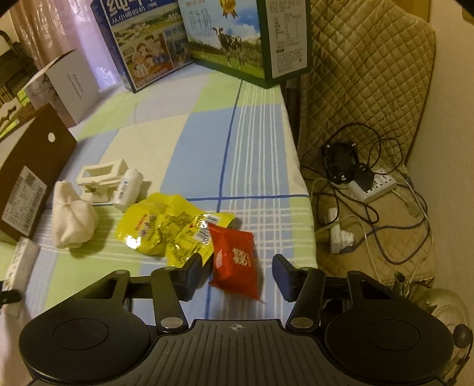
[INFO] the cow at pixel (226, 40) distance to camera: 336 mm
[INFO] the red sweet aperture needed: 34 mm
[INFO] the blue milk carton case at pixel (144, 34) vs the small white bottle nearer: the small white bottle
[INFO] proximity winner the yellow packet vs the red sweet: the red sweet
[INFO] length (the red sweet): 53 mm
